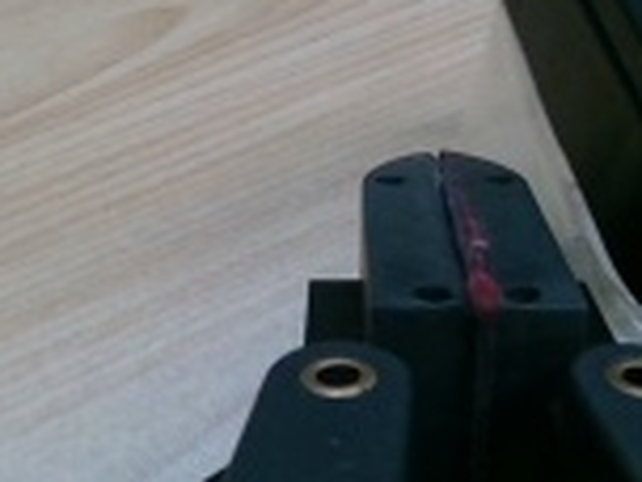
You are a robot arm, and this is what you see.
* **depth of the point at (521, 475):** 0.08 m
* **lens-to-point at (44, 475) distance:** 0.14 m
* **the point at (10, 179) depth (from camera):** 0.17 m
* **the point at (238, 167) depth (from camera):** 0.18 m
